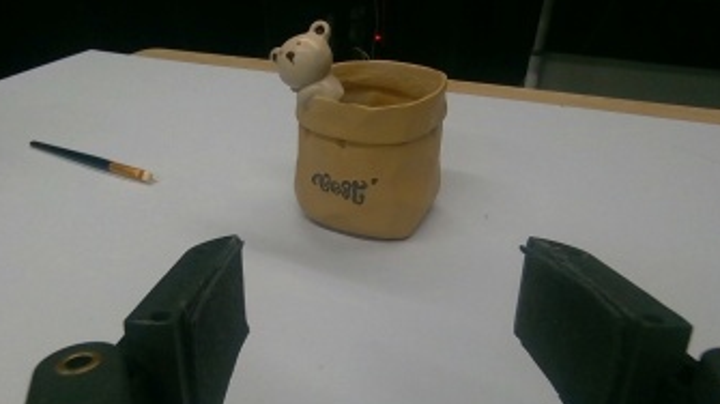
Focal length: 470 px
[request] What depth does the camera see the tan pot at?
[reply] 21.9 centimetres
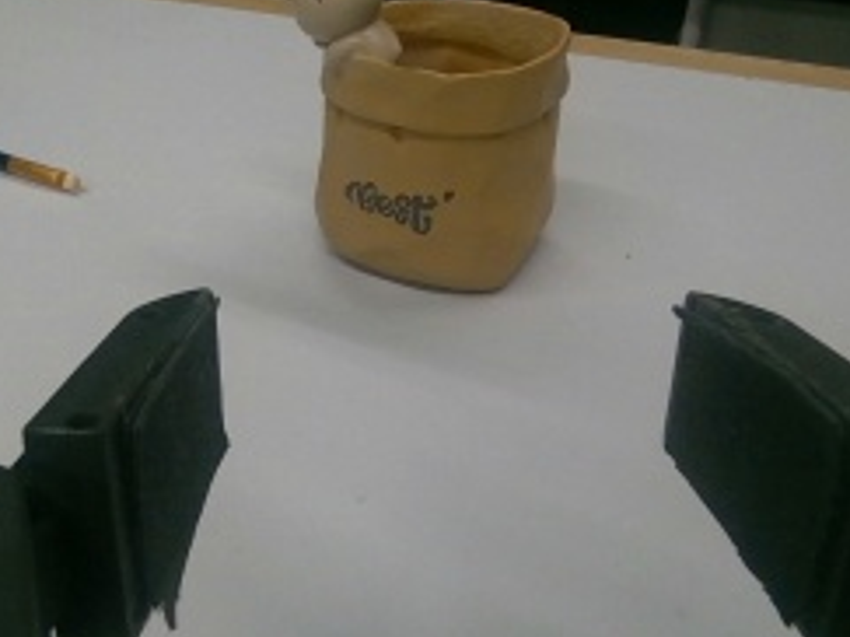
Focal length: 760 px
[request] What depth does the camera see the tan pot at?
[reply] 23.1 centimetres
